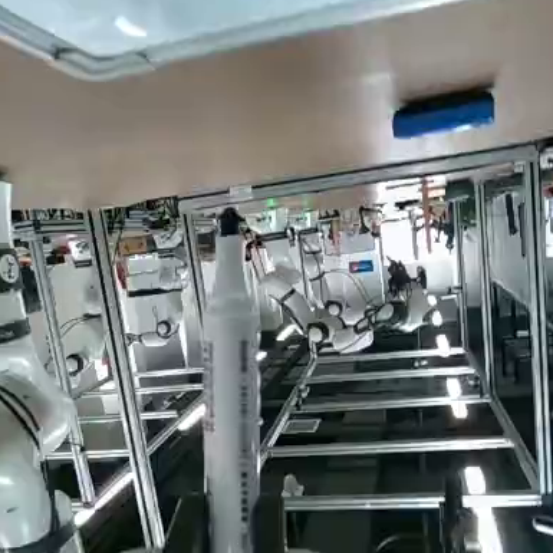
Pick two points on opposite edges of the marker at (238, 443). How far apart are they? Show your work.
Actual size ≈ 1.4 cm
Opposite edges: (204, 443), (259, 443)
Size in the image = 259 - 204 = 55 px
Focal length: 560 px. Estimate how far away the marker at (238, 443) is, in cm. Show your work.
Depth = focal length * actual size / size in the image = 560 * 1.4 / 55 = 14.3 cm
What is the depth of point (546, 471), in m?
1.906
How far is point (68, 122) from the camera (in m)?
0.488
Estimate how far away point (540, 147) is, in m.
1.626
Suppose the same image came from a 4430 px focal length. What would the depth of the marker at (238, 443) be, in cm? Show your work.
Depth = focal length * actual size / size in the image = 4430 * 1.4 / 55 = 112.8 cm
